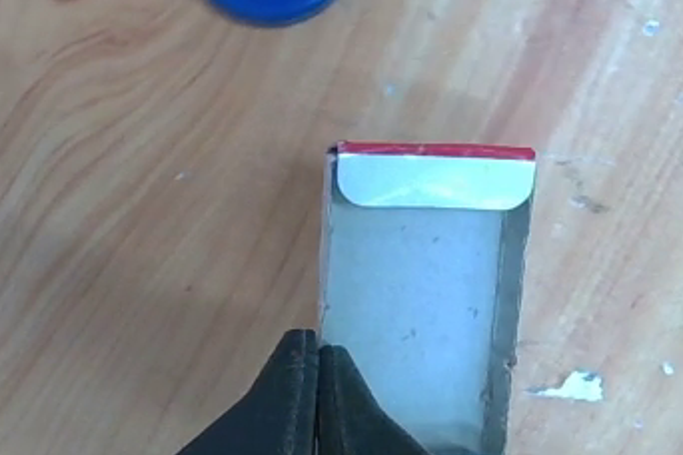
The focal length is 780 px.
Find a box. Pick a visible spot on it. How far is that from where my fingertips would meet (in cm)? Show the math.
Where the fingertips would meet: pixel (316, 355), depth: about 14.9 cm
Box: pixel (424, 232), depth: about 14.6 cm
Ahead = object depth - fingertip depth = 14.6 - 14.9 = -0.3 cm
Right of the fingertips: about 2.0 cm
Down from the fingertips: about -2.3 cm
Distance = sqrt(ahead^2 + right^2 + down^2) = sqrt((-0.3)^2 + 2.0^2 + (-2.3)^2) = 3.1 cm
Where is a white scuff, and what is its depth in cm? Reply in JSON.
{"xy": [584, 386], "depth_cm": 18.0}
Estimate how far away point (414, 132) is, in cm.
17.0
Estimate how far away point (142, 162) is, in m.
0.173
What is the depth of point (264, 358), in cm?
18.1
